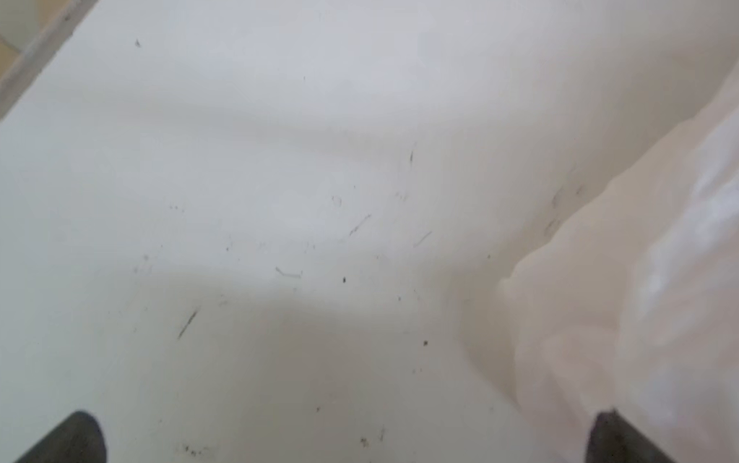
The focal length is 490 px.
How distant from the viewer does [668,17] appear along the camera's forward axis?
0.302 meters

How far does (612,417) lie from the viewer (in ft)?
0.316

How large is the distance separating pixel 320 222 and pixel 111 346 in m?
0.097

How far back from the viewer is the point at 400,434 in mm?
184

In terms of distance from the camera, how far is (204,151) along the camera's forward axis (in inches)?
9.56

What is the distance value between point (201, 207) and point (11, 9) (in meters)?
0.237

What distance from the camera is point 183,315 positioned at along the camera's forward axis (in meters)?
0.202

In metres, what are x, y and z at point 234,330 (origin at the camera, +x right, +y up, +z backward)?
(-0.055, -0.036, -0.199)

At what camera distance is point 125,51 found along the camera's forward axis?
27.8 centimetres

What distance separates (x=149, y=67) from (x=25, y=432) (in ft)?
0.601

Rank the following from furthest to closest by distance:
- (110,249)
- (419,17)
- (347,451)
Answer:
(419,17) → (110,249) → (347,451)

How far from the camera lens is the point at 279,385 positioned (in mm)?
191

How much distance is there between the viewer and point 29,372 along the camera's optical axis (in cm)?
19.0

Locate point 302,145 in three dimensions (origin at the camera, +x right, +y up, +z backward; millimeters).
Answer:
(-35, 42, -245)

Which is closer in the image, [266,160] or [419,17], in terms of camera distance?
[266,160]

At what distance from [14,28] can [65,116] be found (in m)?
0.136

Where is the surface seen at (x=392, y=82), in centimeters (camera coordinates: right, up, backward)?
(1.3, 8.0, -26.9)

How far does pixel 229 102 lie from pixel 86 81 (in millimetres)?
88

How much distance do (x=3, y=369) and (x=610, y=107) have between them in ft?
1.001

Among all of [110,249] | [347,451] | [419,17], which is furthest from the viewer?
[419,17]

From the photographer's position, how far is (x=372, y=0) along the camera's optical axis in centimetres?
30.5

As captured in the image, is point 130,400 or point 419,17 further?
point 419,17

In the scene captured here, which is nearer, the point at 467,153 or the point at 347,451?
the point at 347,451
